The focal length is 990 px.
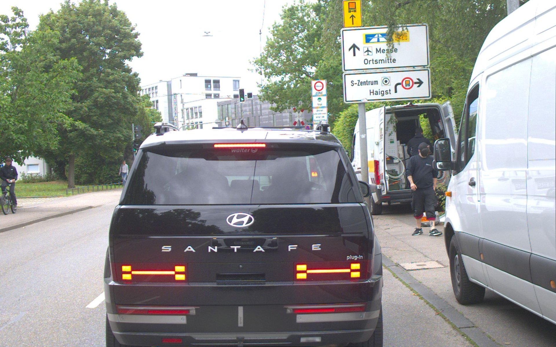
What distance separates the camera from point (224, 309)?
6.02m

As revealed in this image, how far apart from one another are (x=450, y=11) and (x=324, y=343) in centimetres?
1786

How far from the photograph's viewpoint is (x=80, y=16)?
5937 centimetres

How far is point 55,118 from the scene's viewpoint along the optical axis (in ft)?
121

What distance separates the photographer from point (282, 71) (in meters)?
62.4

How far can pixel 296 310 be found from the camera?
6016mm

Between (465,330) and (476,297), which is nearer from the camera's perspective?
(465,330)

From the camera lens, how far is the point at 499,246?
804 centimetres

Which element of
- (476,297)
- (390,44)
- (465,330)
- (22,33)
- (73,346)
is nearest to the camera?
(73,346)

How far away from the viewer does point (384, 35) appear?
22854 mm

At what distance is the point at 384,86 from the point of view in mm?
22879

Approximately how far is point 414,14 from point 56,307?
61.1ft

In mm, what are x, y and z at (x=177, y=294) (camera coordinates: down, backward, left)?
(750, -6003, 597)

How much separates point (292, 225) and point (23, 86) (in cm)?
3162

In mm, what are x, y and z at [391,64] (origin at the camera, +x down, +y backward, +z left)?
(-2422, -22835, -2663)

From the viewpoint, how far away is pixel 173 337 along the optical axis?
19.7 feet

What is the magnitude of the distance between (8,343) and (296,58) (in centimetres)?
5616

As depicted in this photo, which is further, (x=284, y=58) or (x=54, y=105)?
(x=284, y=58)

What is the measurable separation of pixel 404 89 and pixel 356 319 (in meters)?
17.1

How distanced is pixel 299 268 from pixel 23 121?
1186 inches

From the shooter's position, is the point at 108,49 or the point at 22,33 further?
the point at 108,49

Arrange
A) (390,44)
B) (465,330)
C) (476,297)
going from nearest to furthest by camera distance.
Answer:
(465,330) < (476,297) < (390,44)

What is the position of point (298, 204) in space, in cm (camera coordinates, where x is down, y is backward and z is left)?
(21, -609, -14)
